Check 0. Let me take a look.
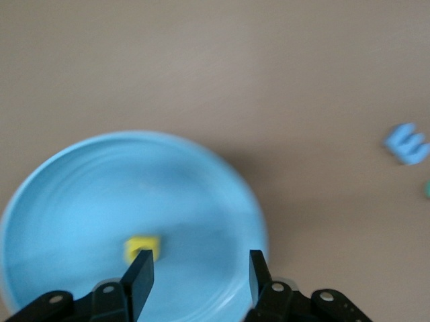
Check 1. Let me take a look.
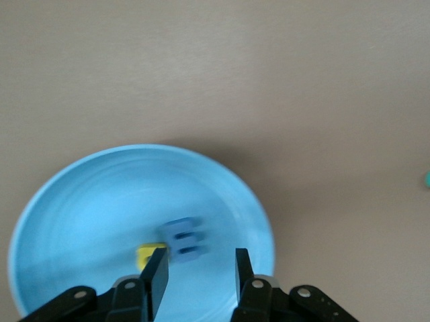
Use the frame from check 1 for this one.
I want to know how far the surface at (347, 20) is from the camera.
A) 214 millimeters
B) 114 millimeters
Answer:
A
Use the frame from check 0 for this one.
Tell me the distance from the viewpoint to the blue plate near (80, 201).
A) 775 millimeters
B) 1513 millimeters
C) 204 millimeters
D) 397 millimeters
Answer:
C
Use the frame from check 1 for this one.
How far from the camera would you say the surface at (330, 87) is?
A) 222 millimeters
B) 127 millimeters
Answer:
A
